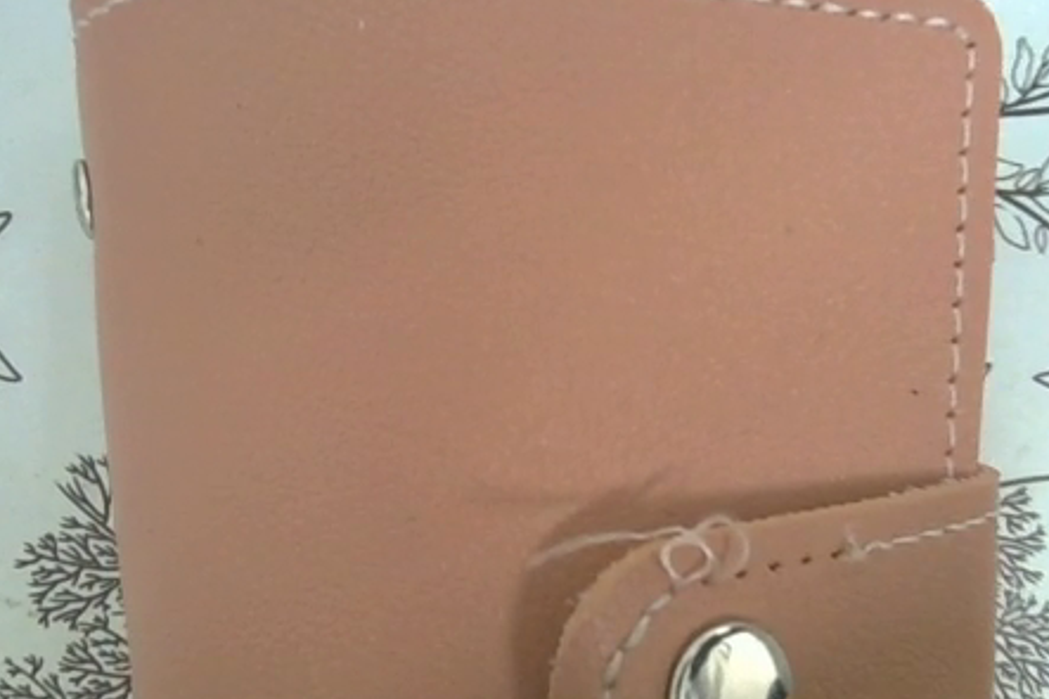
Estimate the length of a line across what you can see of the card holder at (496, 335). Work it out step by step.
Physical size ≈ 6.5 cm
Edges: (112, 459), (976, 459)
Apparent size = 976 - 112 = 864 px
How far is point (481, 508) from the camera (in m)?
0.061
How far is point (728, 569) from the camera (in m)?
0.061
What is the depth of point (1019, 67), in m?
0.097
